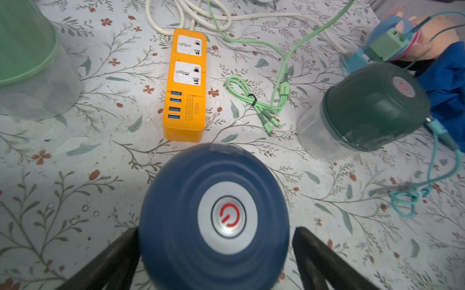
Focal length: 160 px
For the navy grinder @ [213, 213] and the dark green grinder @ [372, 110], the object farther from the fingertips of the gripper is the dark green grinder.
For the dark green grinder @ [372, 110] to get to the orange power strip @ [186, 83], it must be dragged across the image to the left.
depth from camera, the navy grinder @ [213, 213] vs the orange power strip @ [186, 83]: closer
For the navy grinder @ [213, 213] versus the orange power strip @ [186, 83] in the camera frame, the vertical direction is down.
